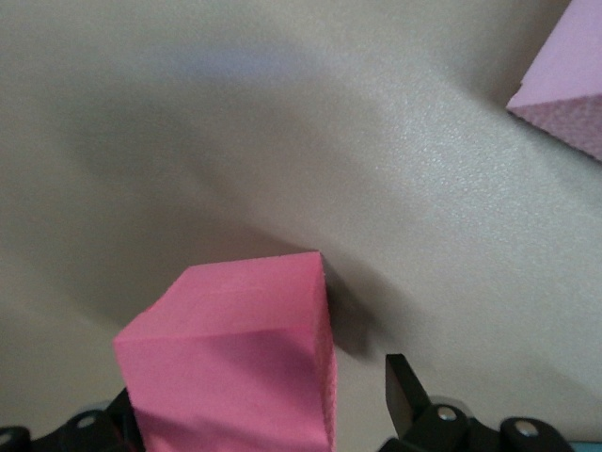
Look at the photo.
[request] In the camera's image, would moving the pink block at x=564, y=85 straight to the left head it toward the red-pink block at x=236, y=358?
[reply] yes
[request] From the camera's view, which side of the red-pink block at x=236, y=358 should I push, right or left, to slide it away from the pink block at x=564, y=85?
[reply] right
[request] If the image is covered over from the bottom upward, is the pink block at x=564, y=85 hidden before the red-pink block at x=236, y=358?
[reply] no
[request] Were the photo printed and hung upside down on a wall, which of the red-pink block at x=236, y=358 or the pink block at x=564, y=85 would be seen nearer the floor?
[reply] the pink block
